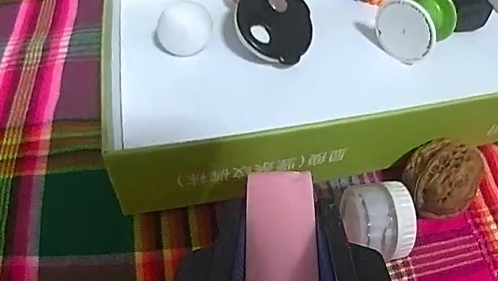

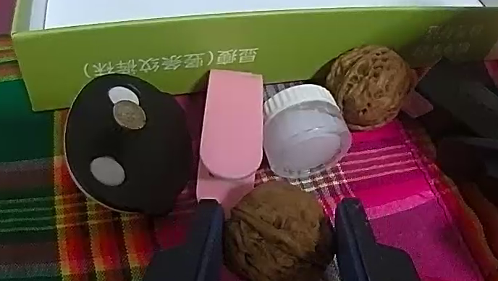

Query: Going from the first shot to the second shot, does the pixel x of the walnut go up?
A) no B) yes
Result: A
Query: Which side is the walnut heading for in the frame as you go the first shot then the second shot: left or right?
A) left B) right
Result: A
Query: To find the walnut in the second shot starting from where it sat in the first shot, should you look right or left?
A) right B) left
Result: B
